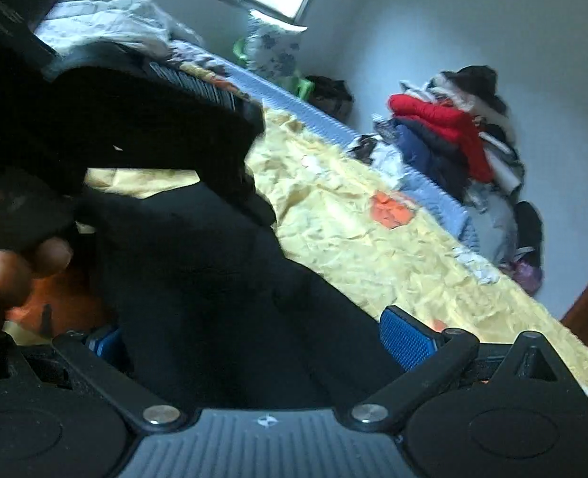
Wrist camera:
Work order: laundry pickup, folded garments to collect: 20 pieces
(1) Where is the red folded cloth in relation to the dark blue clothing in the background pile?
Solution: The red cloth is on top of the dark blue clothing.
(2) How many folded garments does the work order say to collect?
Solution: 20 pieces
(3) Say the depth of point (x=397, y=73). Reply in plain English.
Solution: About 2.52 metres from the camera.
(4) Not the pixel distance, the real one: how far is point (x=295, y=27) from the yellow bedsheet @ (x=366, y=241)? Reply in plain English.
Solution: Somewhere around 2.22 metres.
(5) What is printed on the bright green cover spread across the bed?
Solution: The cover is yellow rather than bright green, and it has orange shapes printed on it.
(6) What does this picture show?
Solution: A close-up view from a gripper with black parts over a bed with a patterned cover, with piles of clothes and other items in the background.
